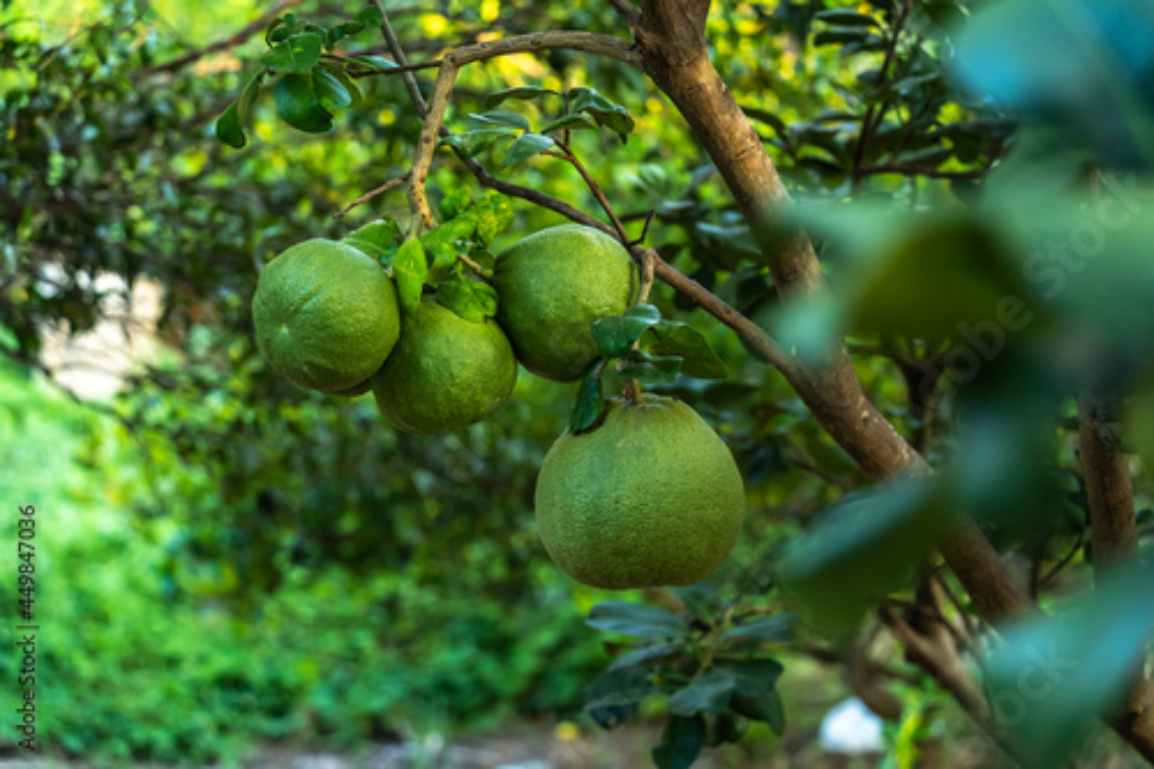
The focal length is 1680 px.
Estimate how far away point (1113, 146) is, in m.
0.70
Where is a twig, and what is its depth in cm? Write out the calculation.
Position in the image: (638, 255)
Edges: (375, 1), (799, 375)
Size in pixels = sqrt((799 - 375)^2 + (375 - 1)^2) = 565 px
Actual size ≈ 39.8 cm
Depth = focal length * actual size / size in pixels = 1680 * 39.8 / 565 = 118.3 cm
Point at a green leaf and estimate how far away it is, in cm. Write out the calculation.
Position in the image: (635, 620)
Edges: (589, 613), (686, 629)
Size in pixels = sqrt((686 - 589)^2 + (629 - 613)^2) = 98 px
Actual size ≈ 9.6 cm
Depth = focal length * actual size / size in pixels = 1680 * 9.6 / 98 = 164.6 cm
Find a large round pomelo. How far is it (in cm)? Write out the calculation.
Position in the image: (640, 497)
Edges: (538, 523), (739, 474)
Size in pixels = sqrt((739 - 538)^2 + (523 - 474)^2) = 207 px
Actual size ≈ 14.1 cm
Depth = focal length * actual size / size in pixels = 1680 * 14.1 / 207 = 114.4 cm
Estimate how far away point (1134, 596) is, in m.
0.66
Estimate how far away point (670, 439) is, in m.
1.15
